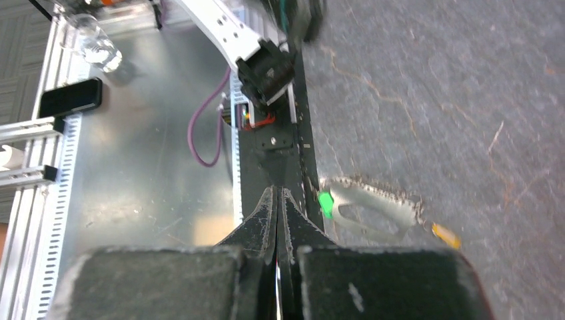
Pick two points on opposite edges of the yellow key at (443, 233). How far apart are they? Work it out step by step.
Actual size ≈ 5.2 cm
Edges: (432, 225), (460, 246)
Apparent size = √((460 - 432)² + (246 - 225)²) = 35 px
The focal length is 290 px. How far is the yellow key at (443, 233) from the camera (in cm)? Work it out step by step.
Depth = focal length · actual size / apparent size = 290 · 5.2 / 35 = 43.1 cm
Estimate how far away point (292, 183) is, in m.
0.515
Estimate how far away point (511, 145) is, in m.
0.484
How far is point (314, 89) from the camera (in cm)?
57.0
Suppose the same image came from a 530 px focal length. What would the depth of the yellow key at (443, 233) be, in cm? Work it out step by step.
Depth = focal length · actual size / apparent size = 530 · 5.2 / 35 = 78.7 cm
